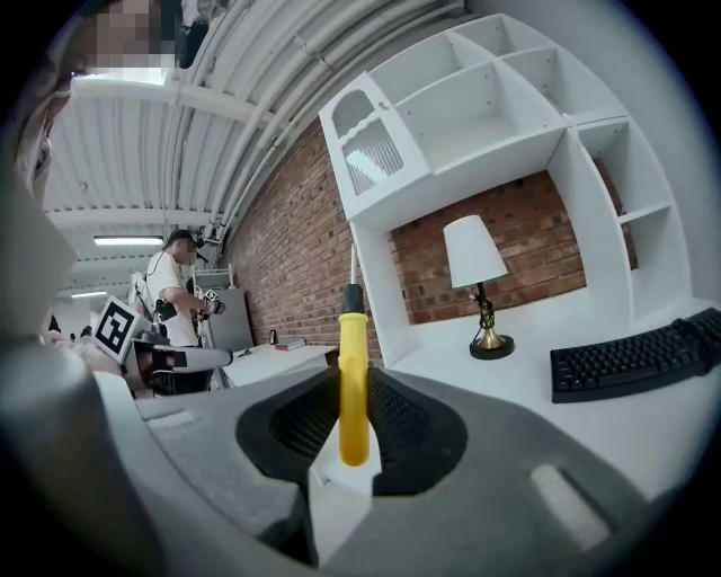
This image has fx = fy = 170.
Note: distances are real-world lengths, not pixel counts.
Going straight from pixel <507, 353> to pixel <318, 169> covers 1.44 metres.
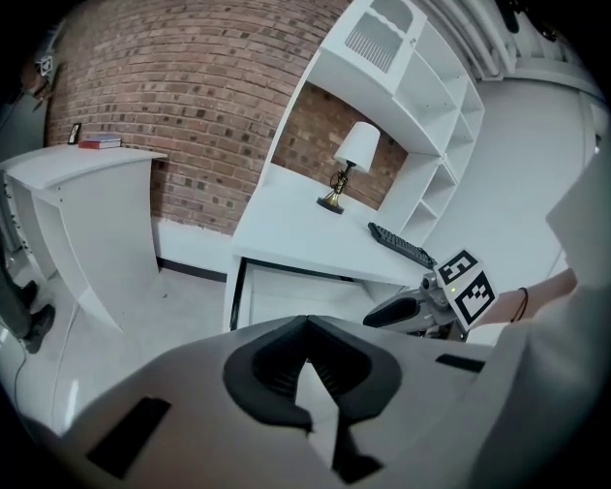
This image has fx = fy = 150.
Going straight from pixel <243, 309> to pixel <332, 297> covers 0.27 metres.
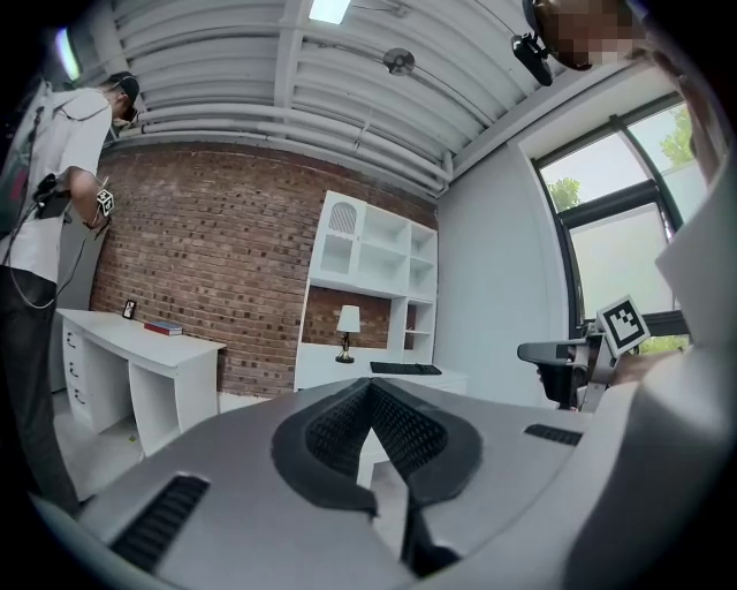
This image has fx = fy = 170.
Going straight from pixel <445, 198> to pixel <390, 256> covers 1.25 metres.
